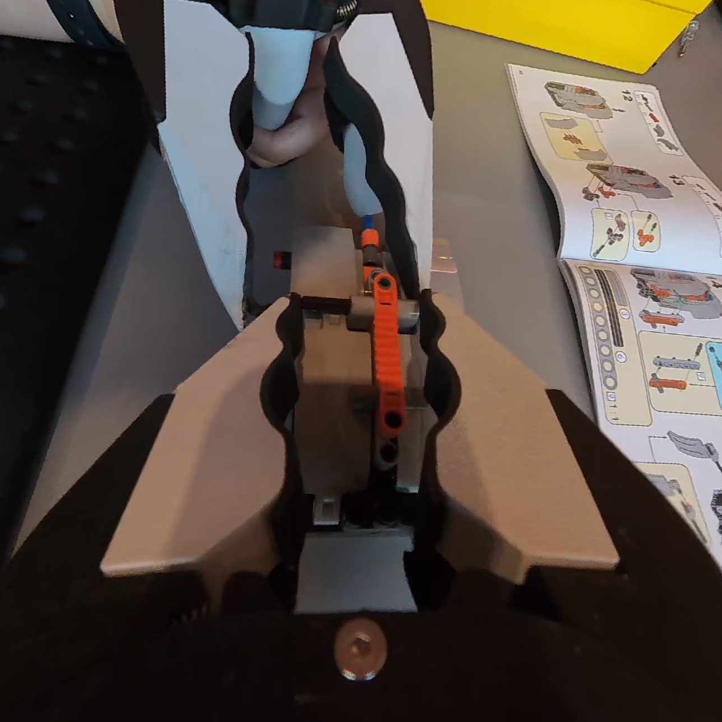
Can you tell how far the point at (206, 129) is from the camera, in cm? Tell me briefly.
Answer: From the lens, the point at (206, 129) is about 13.1cm away.
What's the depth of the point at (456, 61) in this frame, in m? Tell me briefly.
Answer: The point at (456, 61) is at a depth of 0.318m.
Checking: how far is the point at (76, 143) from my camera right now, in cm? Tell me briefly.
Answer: The distance between the lens and the point at (76, 143) is 20.9cm.
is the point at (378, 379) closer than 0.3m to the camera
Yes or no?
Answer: yes
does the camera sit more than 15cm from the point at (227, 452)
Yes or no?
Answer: no
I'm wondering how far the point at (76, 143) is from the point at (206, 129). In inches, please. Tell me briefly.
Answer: The vector from the point at (206, 129) to the point at (76, 143) has a length of 4.8in.
